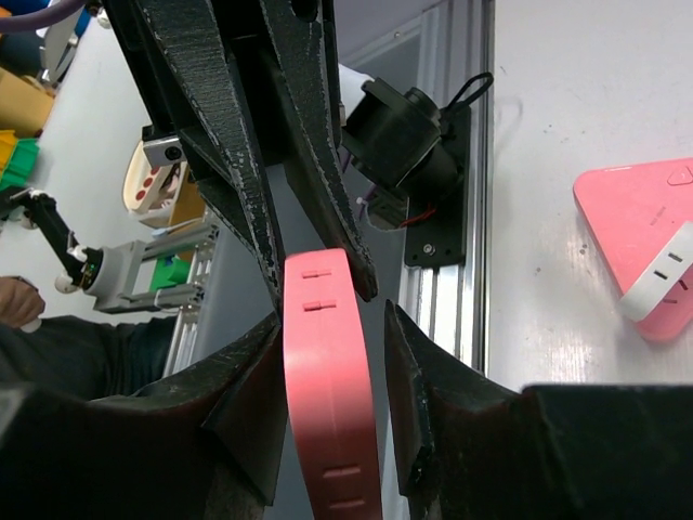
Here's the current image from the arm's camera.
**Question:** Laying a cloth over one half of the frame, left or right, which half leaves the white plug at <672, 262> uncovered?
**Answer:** left

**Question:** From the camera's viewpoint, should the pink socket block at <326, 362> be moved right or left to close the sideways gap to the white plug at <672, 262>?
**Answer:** right

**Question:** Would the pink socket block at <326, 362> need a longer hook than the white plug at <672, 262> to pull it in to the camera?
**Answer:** no

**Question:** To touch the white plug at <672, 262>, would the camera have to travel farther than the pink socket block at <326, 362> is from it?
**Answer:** yes

